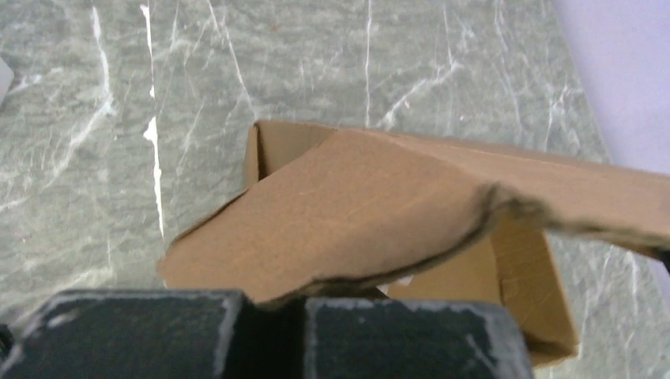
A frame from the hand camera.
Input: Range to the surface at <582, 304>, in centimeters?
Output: 40.2 centimeters
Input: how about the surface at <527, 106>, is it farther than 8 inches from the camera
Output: yes
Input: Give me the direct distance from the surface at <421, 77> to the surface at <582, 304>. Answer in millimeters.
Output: 332 millimeters
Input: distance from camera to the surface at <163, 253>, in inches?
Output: 10.2 inches
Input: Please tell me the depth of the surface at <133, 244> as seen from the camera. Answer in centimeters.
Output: 25.4 centimeters
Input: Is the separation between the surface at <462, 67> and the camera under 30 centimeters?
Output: no
